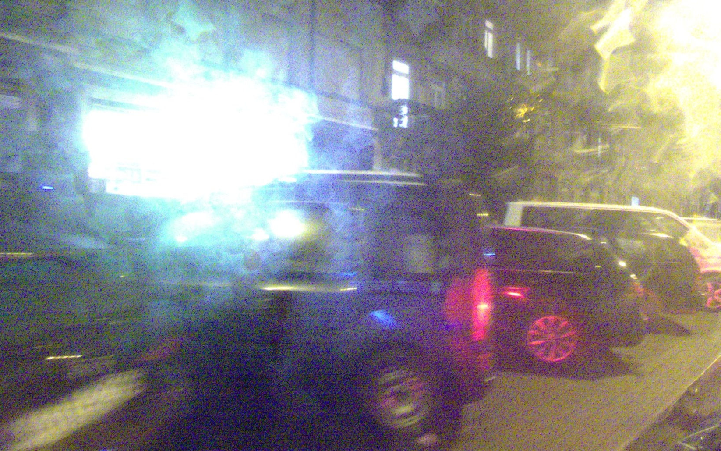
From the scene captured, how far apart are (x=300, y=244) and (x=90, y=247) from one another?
5.82 feet

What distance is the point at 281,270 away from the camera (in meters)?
3.29

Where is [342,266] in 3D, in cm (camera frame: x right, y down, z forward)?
(-14, 30, 325)

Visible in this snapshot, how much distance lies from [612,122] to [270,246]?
3417cm

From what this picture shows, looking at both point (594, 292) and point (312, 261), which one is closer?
point (312, 261)

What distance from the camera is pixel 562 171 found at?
26.3 m

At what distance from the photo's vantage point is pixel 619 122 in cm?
3192

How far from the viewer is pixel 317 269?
3378mm

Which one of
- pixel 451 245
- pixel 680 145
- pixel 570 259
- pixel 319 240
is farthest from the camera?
pixel 680 145

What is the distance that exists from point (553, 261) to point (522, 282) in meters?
0.43

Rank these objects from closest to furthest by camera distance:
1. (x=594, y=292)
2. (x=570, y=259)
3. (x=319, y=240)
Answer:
(x=319, y=240)
(x=594, y=292)
(x=570, y=259)

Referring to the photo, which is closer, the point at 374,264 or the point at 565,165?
the point at 374,264

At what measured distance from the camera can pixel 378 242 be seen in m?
3.08

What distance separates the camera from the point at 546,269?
196 inches

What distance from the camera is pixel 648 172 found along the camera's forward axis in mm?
33000

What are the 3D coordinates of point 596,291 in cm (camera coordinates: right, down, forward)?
(250, 68, 473)

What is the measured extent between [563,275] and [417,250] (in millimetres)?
2394

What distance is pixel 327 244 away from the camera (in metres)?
3.33

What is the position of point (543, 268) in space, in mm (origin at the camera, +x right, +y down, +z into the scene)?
(2039, 468, 4947)

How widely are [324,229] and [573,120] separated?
28.5m

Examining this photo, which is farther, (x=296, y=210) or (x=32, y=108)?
(x=32, y=108)

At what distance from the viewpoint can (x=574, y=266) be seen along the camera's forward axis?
16.3 feet

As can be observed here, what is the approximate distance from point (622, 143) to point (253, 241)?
36.8m
